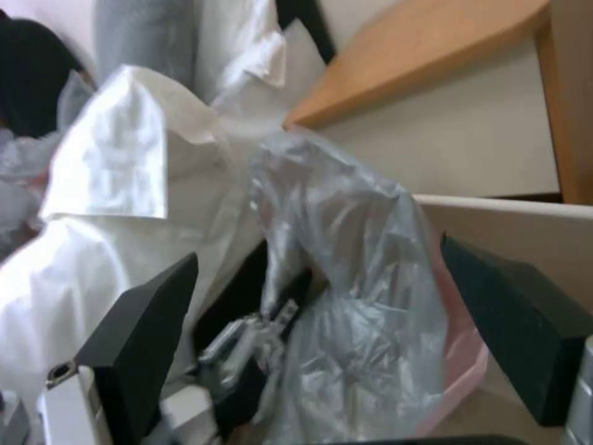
<question>Where along the depth axis is point (x=462, y=51), counting from the camera? Answer in a sentence.</question>
<answer>I'd estimate 333 millimetres.</answer>
<question>depth from camera for point (x=142, y=104)
Tell me briefly.</question>
<answer>Roughly 384 millimetres from the viewpoint.</answer>
<question>What's the 3D distance point (x=73, y=203) to point (x=415, y=138)? Tell me briefly.</question>
<answer>Around 486 millimetres, point to point.</answer>
<question>Depth comparison between point (x=415, y=138) and point (x=230, y=309): which is farther? Answer in a sentence.</question>
<answer>My answer is point (x=230, y=309).</answer>
<question>For this image, determine the depth of point (x=73, y=203). Tell me briefly.</question>
<answer>Roughly 392 millimetres from the viewpoint.</answer>
